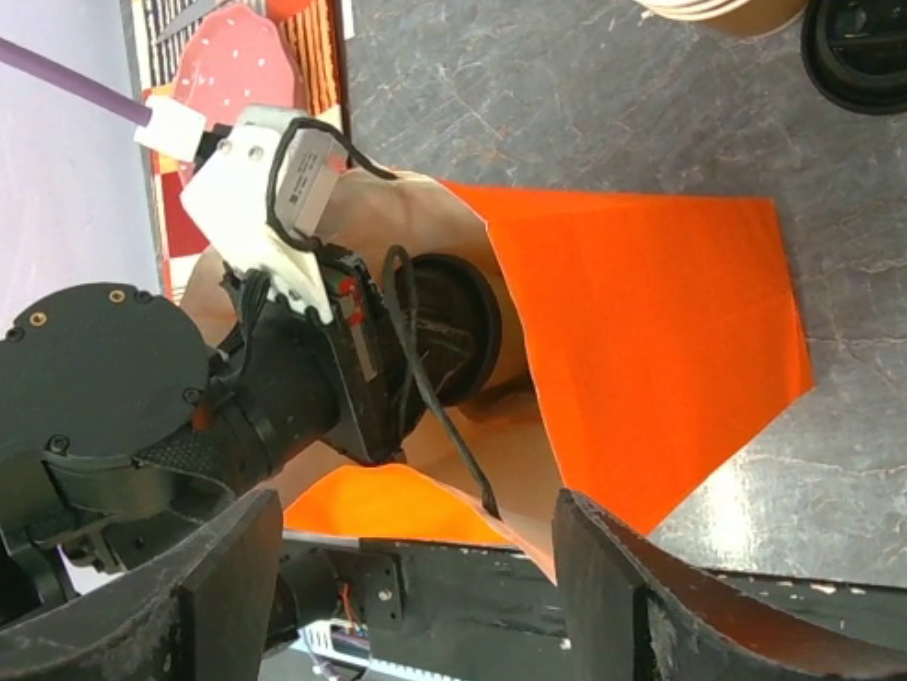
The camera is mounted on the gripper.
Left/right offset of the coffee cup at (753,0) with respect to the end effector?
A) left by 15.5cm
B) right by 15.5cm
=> B
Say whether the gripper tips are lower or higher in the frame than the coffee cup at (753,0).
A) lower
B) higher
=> A
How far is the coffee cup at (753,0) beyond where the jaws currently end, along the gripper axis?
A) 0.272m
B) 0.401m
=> A
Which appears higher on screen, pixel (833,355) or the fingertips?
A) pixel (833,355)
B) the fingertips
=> A
